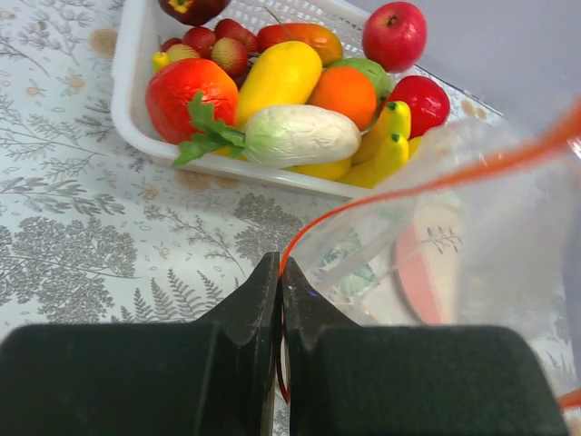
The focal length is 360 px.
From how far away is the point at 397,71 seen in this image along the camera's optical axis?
45.2cm

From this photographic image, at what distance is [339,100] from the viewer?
35.9 centimetres

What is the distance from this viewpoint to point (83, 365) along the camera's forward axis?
0.03m

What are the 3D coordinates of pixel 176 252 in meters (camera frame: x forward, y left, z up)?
(0.377, 0.113, -0.033)

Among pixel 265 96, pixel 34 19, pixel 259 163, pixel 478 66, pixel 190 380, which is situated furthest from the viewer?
pixel 478 66

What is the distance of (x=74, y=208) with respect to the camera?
13.62 inches

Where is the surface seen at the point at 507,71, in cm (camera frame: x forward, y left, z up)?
(67.9, -43.1, 28.9)

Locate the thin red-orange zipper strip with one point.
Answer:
(438, 183)

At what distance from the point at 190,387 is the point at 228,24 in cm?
42.7

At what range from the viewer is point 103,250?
1.140 feet

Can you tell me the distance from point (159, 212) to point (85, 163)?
8.7 centimetres

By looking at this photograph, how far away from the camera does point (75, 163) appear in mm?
357

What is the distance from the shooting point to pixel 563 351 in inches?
23.63

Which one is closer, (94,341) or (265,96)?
(94,341)

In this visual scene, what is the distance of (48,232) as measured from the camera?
331mm

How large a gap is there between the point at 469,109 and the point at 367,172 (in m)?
0.46

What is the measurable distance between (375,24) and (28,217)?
1.419 ft

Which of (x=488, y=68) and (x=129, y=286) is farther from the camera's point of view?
(x=488, y=68)

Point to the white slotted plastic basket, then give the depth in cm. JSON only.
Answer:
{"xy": [136, 109], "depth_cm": 30.8}

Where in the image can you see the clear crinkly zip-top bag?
[495,245]
